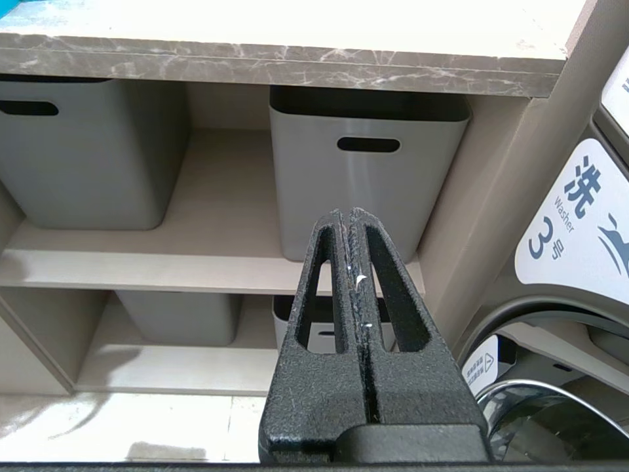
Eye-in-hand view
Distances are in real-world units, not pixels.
Question: What's the distance between the spot at column 567, row 335 and the spot at column 211, row 77? Tell me briefly.
Answer: My estimate is 37.5 cm.

Question: So how far away from us is the spot at column 587, row 282 in this picture? Tell me briefly.
Answer: Estimated at 31.5 cm.

Question: Is the spot at column 583, row 107 less than 20 cm out from the lens? True or false?
Answer: false

Question: Range to the spot at column 221, row 40? Tell me briefly.
Answer: Looks like 35.2 cm.

Question: Give me the range from the camera to the spot at column 426, row 168. Tell me briefly.
Answer: It's 56.9 cm away.

Question: Distance of the spot at column 221, row 40 relative to the spot at column 255, row 339? Tell me briefly.
Answer: 85.6 cm or so.

Question: distance camera the spot at column 567, row 335
Answer in a sentence.
Answer: The camera is 35.2 cm from the spot at column 567, row 335.

